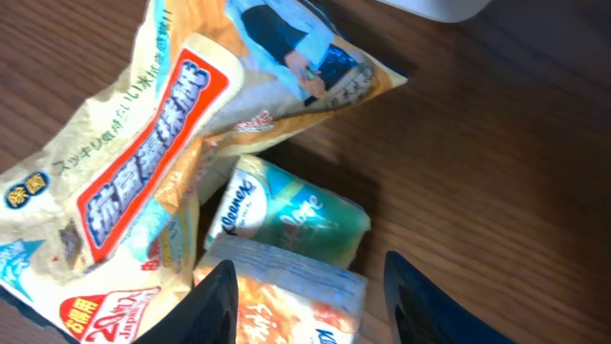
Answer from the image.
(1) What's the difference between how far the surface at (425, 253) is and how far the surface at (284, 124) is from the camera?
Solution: Roughly 2.2 inches.
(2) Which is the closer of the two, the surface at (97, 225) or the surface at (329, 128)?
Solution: The surface at (97, 225).
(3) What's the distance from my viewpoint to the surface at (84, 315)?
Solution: Roughly 4.9 inches.
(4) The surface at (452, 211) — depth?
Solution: Roughly 7.1 inches.
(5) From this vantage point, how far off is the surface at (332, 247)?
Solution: Roughly 6.2 inches.
